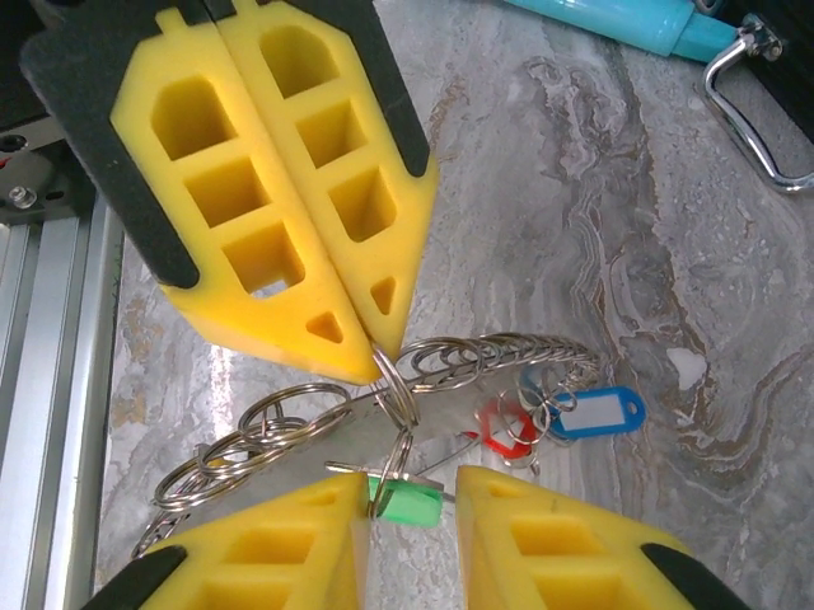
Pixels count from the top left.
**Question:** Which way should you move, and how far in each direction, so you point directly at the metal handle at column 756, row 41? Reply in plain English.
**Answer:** It needs 20.9 centimeters right and 9.0 centimeters up.

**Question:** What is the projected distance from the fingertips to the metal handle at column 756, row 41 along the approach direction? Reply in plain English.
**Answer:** Around 26.5 centimeters forward.

